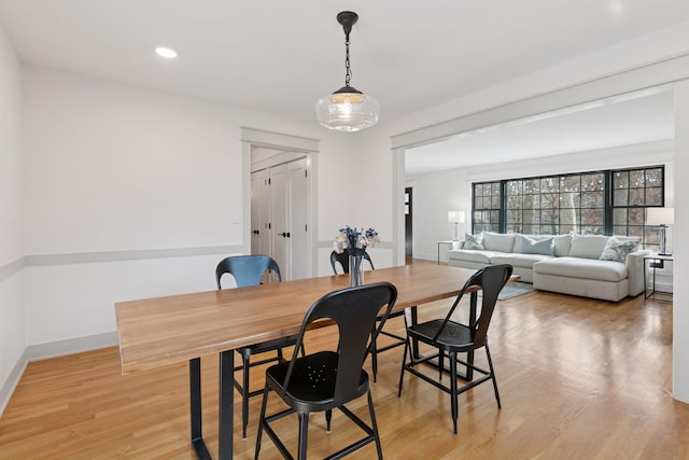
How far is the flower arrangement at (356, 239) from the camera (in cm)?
208.4
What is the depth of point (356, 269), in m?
2.11
